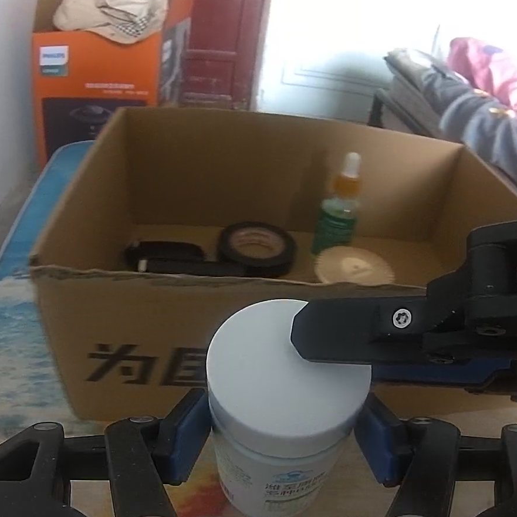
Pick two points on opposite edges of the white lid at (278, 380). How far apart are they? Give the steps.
Real span ≈ 4.6 cm
Edges: (222, 325), (338, 440)
Apparent span = sqrt((338 - 222)^2 + (440 - 325)^2) = 163 px
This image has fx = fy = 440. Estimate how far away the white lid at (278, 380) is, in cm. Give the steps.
Distance = focal length * real span / apparent span = 440 * 4.6 / 163 = 12.4 cm
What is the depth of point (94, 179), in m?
0.232
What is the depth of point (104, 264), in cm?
26.6
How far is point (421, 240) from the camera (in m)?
0.416
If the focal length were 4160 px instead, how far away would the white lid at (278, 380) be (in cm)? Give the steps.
Distance = focal length * real span / apparent span = 4160 * 4.6 / 163 = 117.4 cm
